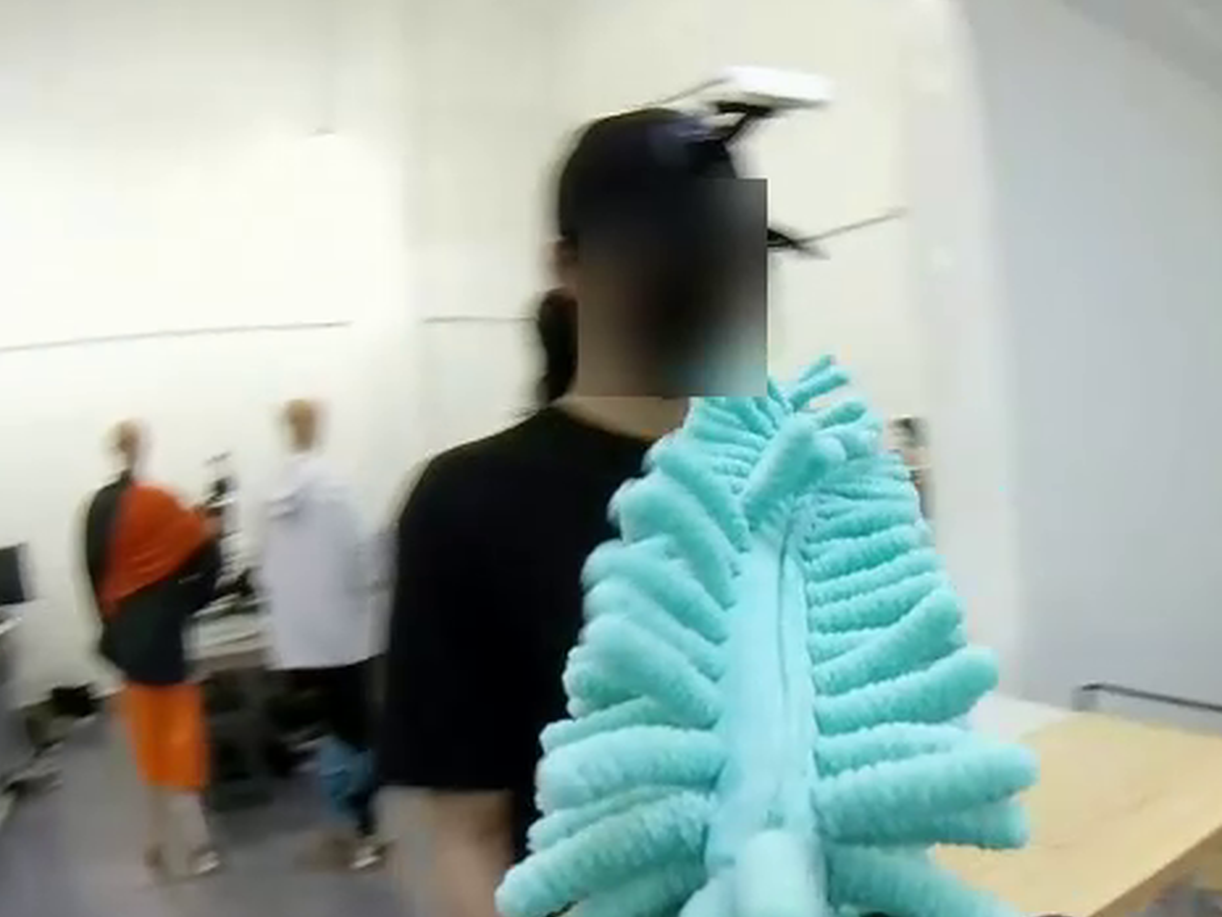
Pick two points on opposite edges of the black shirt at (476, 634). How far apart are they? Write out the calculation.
Physical span ≈ 31.7 cm
Endpoints: (430, 787), (546, 408)
Apparent span = √((546 - 430)² + (787 - 408)²) = 396 px
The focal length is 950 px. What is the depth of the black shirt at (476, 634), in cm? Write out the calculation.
Distance = focal length × physical span / apparent span = 950 × 31.7 / 396 = 76.0 cm
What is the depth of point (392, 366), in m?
5.706
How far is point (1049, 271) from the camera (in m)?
2.026
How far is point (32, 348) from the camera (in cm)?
440.0
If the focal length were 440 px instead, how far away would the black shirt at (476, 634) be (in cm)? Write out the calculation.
Distance = focal length × physical span / apparent span = 440 × 31.7 / 396 = 35.2 cm
